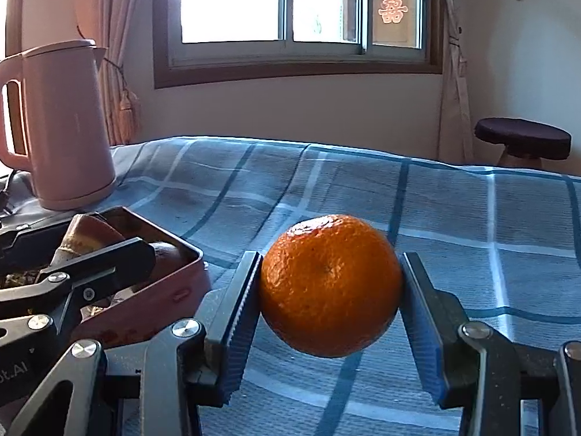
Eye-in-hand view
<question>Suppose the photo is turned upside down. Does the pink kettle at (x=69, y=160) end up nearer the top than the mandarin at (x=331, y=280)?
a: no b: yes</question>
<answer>a: no</answer>
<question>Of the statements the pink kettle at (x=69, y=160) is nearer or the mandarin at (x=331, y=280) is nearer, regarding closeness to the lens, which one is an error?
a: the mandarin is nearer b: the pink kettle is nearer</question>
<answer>b: the pink kettle is nearer</answer>
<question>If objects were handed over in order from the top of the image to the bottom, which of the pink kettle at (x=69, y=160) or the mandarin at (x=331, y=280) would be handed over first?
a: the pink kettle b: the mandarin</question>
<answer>a: the pink kettle</answer>
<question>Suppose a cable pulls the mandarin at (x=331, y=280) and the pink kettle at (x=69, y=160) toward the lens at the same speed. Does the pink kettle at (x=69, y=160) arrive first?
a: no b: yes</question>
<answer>a: no</answer>
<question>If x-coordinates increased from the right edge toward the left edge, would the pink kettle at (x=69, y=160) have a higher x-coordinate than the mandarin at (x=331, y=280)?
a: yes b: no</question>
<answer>a: yes</answer>
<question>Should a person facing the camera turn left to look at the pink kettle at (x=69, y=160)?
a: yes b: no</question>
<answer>b: no</answer>
